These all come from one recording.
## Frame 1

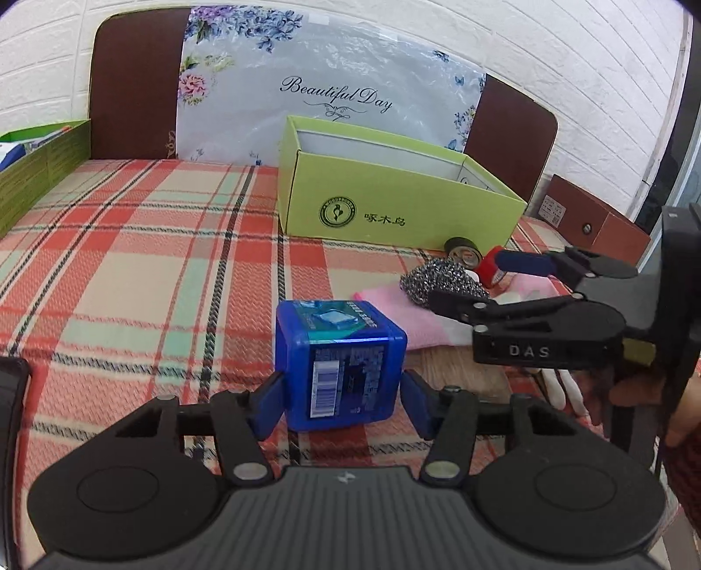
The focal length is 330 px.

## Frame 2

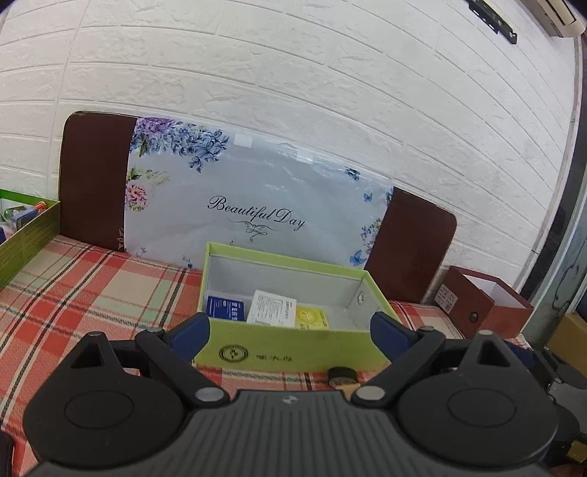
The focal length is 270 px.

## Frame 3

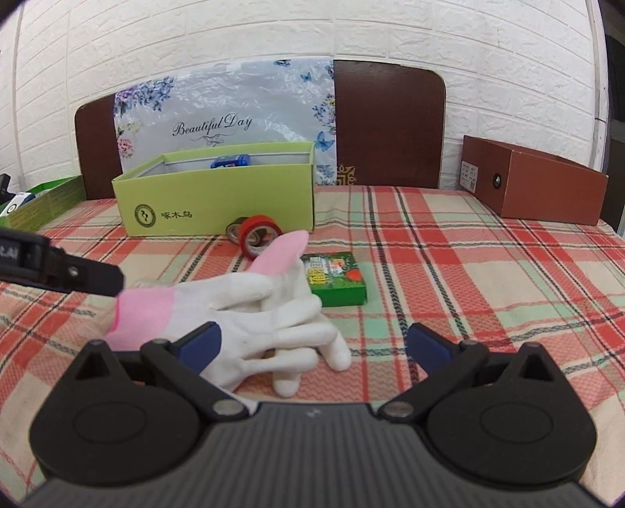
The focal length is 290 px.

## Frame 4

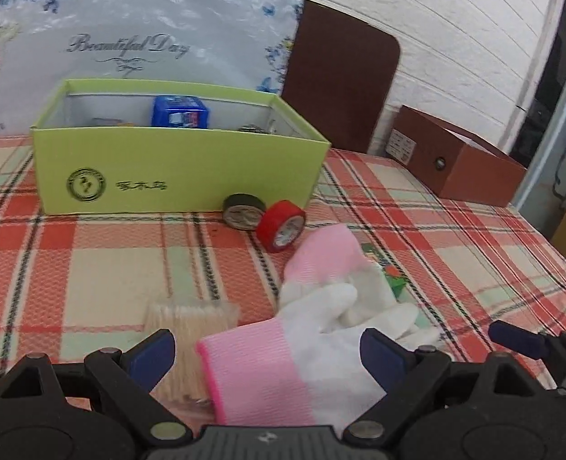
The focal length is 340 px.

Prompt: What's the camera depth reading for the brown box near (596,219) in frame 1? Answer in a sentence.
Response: The distance between the camera and the brown box near (596,219) in frame 1 comes out to 19.0 inches.

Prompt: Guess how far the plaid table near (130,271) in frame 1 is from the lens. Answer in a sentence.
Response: The plaid table near (130,271) in frame 1 lies at roughly 8.8 inches from the camera.

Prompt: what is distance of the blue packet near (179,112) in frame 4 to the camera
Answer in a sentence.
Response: The camera is separated from the blue packet near (179,112) in frame 4 by 13.4 inches.

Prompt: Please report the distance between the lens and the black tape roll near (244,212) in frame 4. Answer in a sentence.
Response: Measured from the camera, the black tape roll near (244,212) in frame 4 is 12.2 inches away.

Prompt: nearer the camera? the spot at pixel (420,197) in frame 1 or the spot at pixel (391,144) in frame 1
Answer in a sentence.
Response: When the spot at pixel (420,197) in frame 1 and the spot at pixel (391,144) in frame 1 are compared by distance to the camera, the closer is the spot at pixel (420,197) in frame 1.

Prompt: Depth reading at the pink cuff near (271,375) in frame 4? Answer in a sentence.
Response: From the lens, the pink cuff near (271,375) in frame 4 is about 7.1 inches away.

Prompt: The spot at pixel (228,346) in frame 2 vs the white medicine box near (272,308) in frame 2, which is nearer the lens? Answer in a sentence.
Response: Of the white medicine box near (272,308) in frame 2 and the spot at pixel (228,346) in frame 2, the one nearer the lens is the spot at pixel (228,346) in frame 2.

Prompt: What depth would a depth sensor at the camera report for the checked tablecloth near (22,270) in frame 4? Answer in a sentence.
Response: The depth at the checked tablecloth near (22,270) in frame 4 is 8.0 inches.

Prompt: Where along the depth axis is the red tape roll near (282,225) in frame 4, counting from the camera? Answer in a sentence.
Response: The distance between the camera and the red tape roll near (282,225) in frame 4 comes out to 11.3 inches.

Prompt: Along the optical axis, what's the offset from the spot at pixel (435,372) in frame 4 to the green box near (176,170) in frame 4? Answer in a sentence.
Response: Relative to the camera, the green box near (176,170) in frame 4 is deeper than the spot at pixel (435,372) in frame 4 by 8.0 inches.

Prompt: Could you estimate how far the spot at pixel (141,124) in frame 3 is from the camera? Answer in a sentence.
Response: Relative to the camera, the spot at pixel (141,124) in frame 3 sits at a depth of 19.5 inches.

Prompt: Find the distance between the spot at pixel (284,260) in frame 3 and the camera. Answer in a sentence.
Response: The spot at pixel (284,260) in frame 3 sits 9.7 inches from the camera.

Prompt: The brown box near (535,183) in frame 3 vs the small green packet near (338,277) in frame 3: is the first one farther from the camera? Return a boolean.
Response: true

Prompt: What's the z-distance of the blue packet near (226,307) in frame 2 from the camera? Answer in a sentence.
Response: As far as I can tell, the blue packet near (226,307) in frame 2 is 15.3 inches from the camera.

